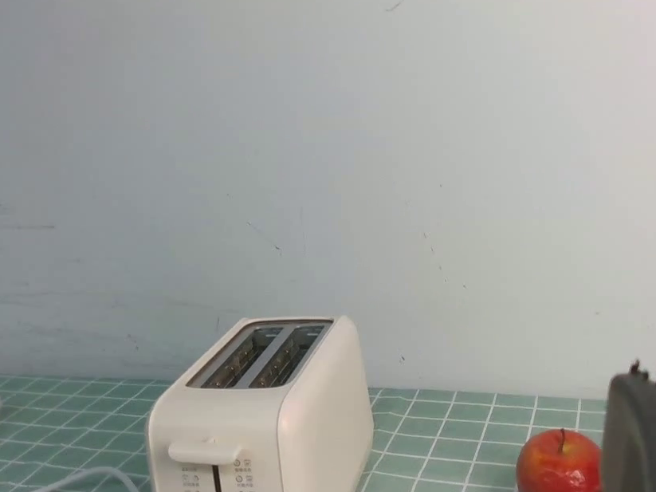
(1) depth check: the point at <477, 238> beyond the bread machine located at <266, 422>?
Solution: Yep
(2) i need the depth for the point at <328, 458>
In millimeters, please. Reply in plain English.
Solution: From the look of it, the point at <328, 458> is 610 mm from the camera.
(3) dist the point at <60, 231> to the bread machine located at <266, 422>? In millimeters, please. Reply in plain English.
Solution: The distance of the point at <60, 231> from the bread machine located at <266, 422> is about 638 mm.
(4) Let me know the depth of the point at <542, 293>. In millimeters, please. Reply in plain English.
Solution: The point at <542, 293> is at a depth of 829 mm.
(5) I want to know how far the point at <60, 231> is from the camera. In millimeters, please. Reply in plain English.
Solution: From the lens, the point at <60, 231> is about 1064 mm away.
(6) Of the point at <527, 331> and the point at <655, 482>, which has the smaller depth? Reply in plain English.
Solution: Between the point at <655, 482> and the point at <527, 331>, the nearer to the camera turns out to be the point at <655, 482>.
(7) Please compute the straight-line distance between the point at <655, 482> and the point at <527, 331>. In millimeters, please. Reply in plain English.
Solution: The point at <655, 482> and the point at <527, 331> are 799 mm apart.
